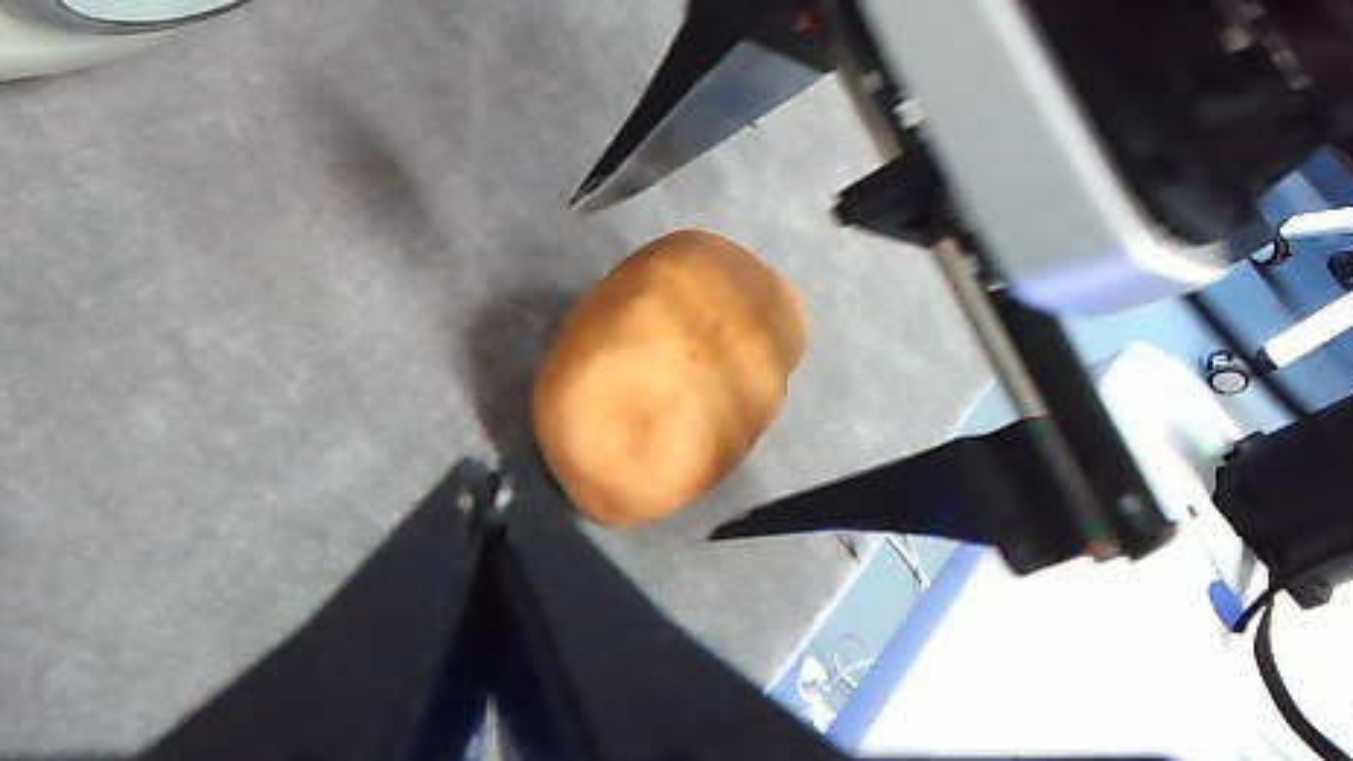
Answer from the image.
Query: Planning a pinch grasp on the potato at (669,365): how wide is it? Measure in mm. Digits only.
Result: 57
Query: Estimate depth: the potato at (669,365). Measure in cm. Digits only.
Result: 33.2
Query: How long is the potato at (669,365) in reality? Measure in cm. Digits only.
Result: 8.1
